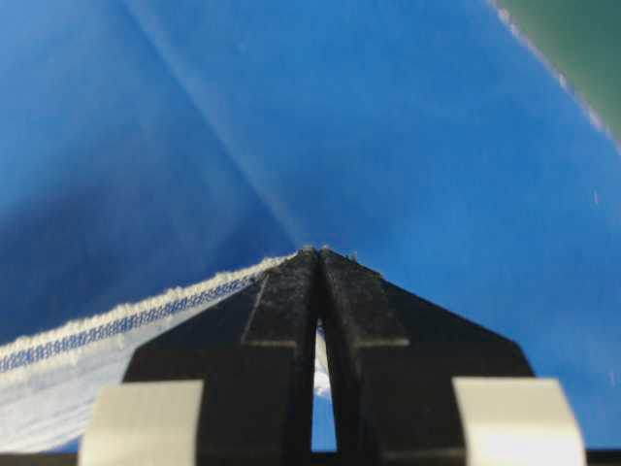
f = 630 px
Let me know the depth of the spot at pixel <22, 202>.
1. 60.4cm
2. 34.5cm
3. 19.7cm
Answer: 2.
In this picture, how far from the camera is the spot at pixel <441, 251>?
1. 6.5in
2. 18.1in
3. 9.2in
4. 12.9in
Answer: 4.
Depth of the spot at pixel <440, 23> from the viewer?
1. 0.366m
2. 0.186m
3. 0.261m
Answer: 1.
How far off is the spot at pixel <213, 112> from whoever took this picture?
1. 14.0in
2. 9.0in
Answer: 1.
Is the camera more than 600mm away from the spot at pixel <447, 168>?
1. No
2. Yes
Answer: 1.
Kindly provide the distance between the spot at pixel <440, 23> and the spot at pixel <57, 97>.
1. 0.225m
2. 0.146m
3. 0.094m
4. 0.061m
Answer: 1.
